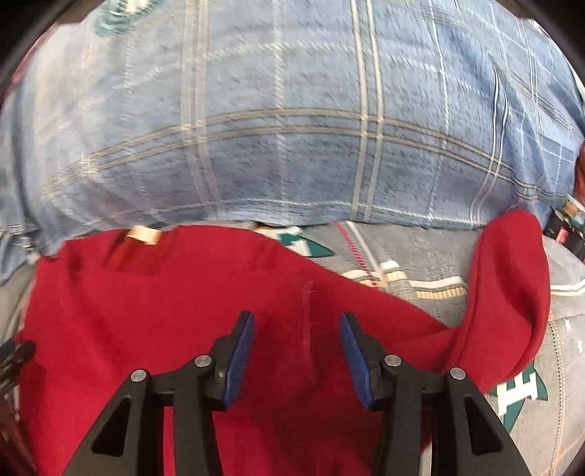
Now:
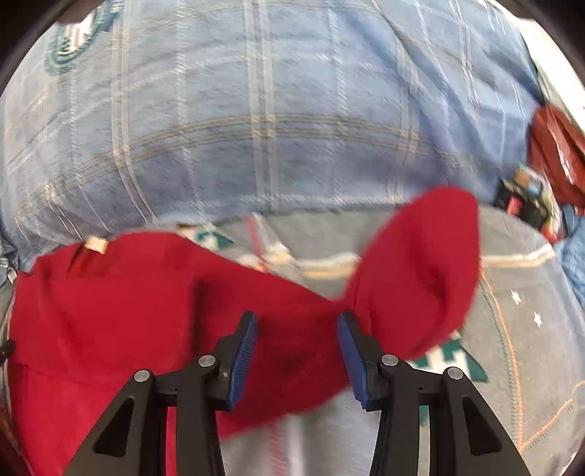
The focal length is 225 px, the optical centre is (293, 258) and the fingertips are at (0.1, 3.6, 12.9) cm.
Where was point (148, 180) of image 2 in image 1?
[225, 165]
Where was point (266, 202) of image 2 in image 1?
[358, 209]
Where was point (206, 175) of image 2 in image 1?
[299, 168]
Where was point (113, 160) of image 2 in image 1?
[180, 136]
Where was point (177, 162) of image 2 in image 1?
[266, 149]
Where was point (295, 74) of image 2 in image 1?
[404, 79]
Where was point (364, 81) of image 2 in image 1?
[464, 101]
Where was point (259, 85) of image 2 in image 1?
[368, 82]
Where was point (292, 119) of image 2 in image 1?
[400, 125]
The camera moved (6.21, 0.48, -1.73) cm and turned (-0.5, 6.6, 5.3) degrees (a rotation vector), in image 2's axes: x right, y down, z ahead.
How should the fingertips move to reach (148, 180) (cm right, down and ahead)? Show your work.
In image 1: (225, 165)
Lens distortion: too large to triangulate
Depth by eye: about 18.9 cm
Right of the camera: about -15.1 cm
Down from the camera: about -8.1 cm
Offset = (right, down, depth) - fingertips = (-15.1, -8.1, 18.9) - (0.1, 3.6, 12.9) = (-15.2, -11.7, 6.0) cm
Between the fingers? no
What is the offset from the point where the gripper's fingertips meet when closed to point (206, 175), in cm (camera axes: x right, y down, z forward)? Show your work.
In image 1: (299, 168)
Lens distortion: too large to triangulate
Depth by eye: about 19.8 cm
Right of the camera: about -8.6 cm
Down from the camera: about -8.1 cm
Offset = (right, down, depth) - fingertips = (-8.6, -8.1, 19.8) - (0.1, 3.6, 12.9) = (-8.7, -11.7, 6.9) cm
Between the fingers? no
